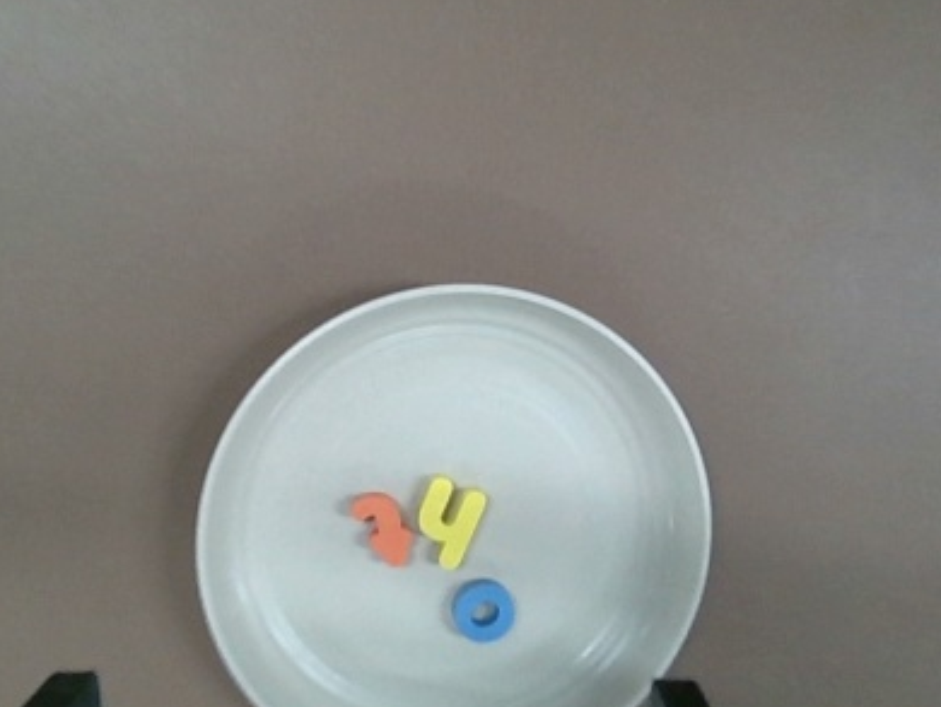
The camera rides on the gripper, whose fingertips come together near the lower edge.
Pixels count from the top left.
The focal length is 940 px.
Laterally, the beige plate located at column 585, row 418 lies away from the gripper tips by 7 centimetres right.
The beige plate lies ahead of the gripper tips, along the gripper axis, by 21 centimetres.
